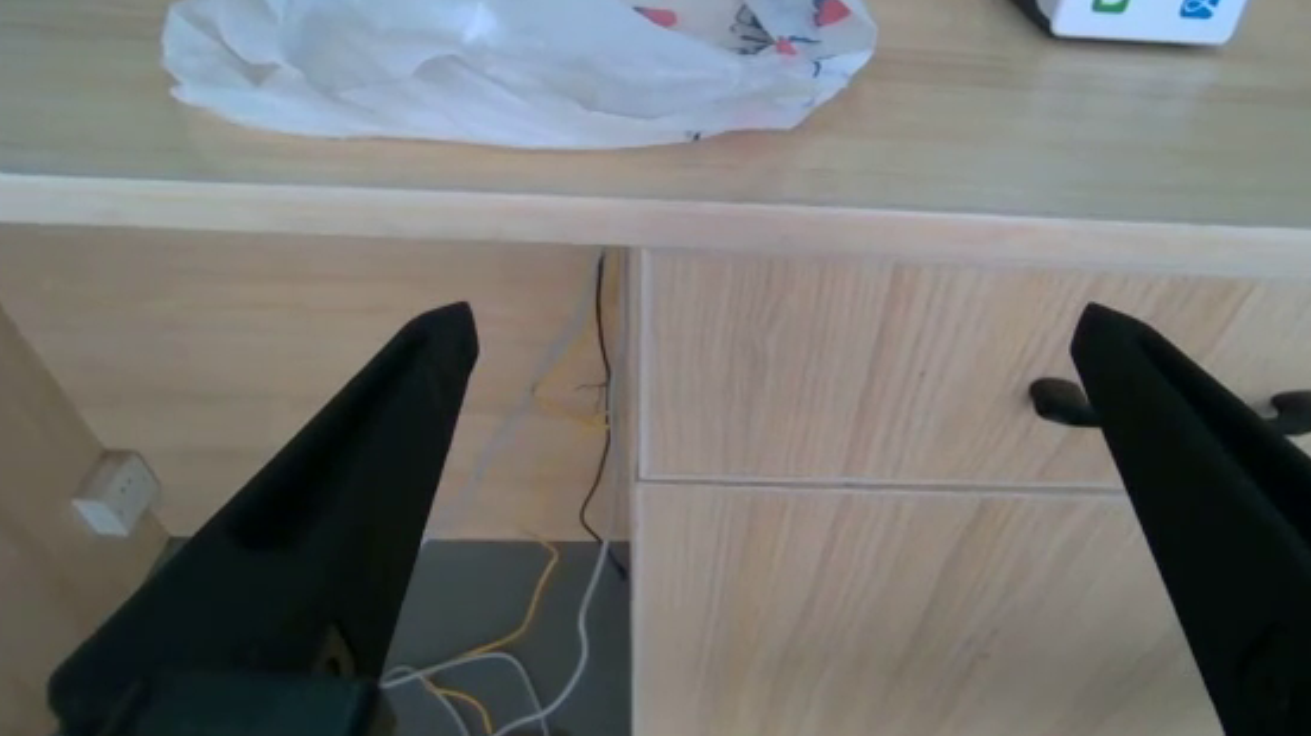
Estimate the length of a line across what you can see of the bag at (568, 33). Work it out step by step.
Physical size ≈ 27.6 cm
Edges: (165, 33), (875, 33)
Size in pixels = 875 - 165 = 710 px
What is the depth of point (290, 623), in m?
0.074
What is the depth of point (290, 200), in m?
0.244
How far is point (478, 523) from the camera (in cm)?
121.7
